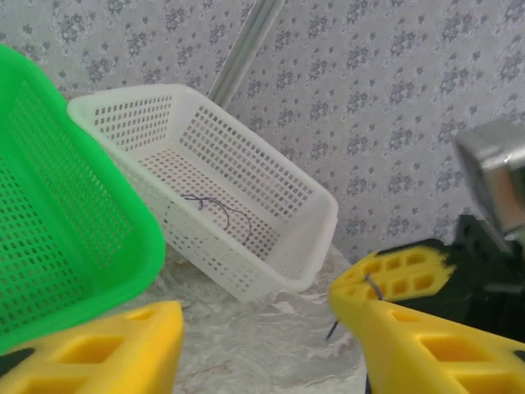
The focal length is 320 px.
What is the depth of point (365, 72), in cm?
63.6
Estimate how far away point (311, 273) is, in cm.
36.9
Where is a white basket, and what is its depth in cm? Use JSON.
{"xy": [175, 144], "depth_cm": 58.3}
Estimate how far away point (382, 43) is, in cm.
60.9
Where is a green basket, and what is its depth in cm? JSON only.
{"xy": [83, 241], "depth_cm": 34.4}
